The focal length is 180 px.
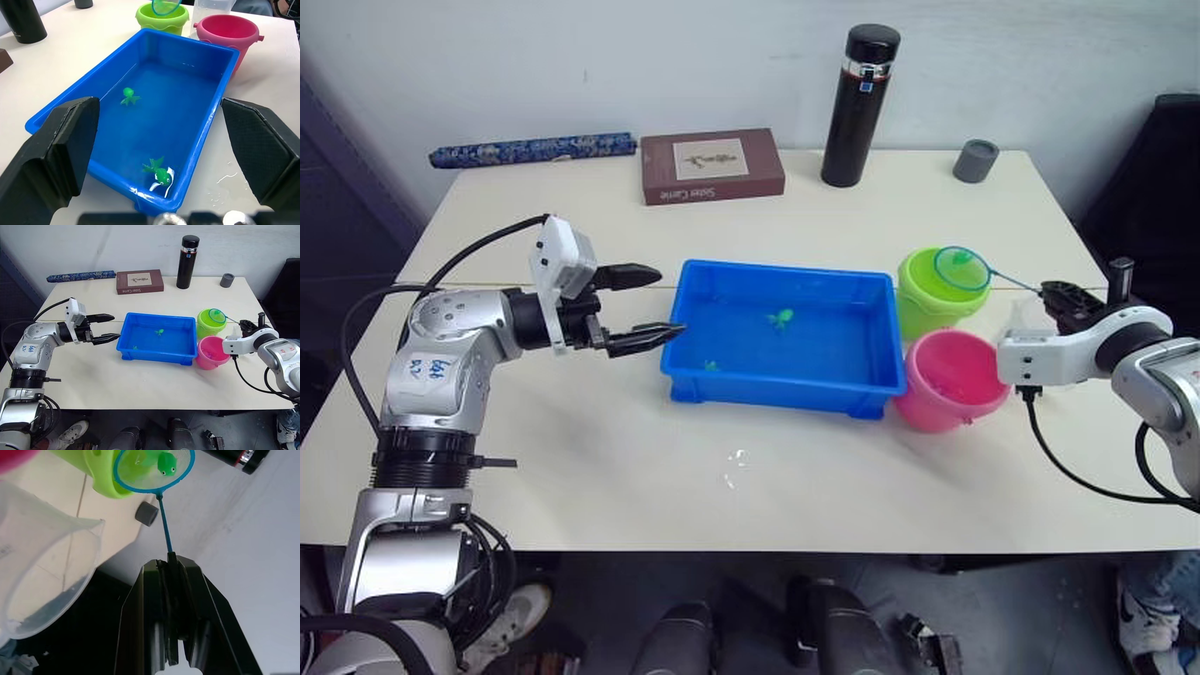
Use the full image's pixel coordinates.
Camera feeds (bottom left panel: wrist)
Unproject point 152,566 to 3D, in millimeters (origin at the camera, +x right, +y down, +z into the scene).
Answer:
(1, 3, 80)

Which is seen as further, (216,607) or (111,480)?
(111,480)

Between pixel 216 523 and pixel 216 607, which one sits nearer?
pixel 216 607

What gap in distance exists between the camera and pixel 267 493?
18.95 inches

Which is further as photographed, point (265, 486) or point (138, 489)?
point (265, 486)

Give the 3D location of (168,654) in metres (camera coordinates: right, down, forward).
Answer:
(0.007, 0.034, 0.066)

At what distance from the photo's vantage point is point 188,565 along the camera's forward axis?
0.077 meters

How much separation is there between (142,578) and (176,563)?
20 mm

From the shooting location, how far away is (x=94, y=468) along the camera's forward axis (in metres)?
0.150

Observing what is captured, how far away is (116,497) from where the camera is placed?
0.174m

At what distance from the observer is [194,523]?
58.7cm

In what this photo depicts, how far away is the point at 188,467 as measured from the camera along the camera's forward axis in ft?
0.527

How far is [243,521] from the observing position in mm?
534

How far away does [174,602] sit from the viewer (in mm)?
70

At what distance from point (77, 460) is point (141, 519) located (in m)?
0.373

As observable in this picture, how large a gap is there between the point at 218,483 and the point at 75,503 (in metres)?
0.411

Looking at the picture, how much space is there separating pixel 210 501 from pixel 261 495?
0.133 meters
